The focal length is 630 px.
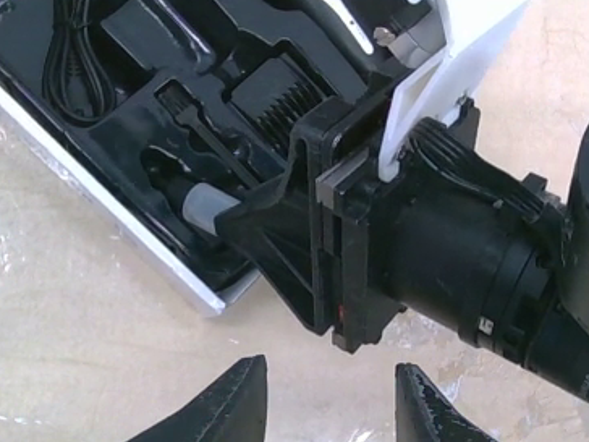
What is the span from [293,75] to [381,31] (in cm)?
18.8

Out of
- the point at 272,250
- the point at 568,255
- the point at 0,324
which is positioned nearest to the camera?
the point at 568,255

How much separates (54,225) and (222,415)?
0.892 ft

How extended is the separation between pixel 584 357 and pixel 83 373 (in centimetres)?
25.8

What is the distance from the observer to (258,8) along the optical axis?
34.8 centimetres

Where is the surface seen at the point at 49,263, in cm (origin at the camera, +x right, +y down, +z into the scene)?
(-12.8, 2.3, 34.5)

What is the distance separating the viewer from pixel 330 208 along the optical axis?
19.2 centimetres

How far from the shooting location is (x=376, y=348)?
39.1cm

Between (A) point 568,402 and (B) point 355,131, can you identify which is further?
(A) point 568,402

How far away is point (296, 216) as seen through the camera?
0.242 metres

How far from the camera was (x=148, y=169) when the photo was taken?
31.4 centimetres

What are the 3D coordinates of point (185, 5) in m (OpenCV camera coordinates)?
(-0.058, -0.117, 0.360)

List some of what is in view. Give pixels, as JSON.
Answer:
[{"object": "coiled black cord", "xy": [81, 8]}]

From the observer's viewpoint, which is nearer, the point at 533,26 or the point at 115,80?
the point at 115,80

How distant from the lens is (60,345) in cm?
34.0

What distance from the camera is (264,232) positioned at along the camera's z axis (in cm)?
26.7

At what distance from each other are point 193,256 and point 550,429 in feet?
0.930

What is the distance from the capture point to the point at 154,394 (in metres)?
0.349
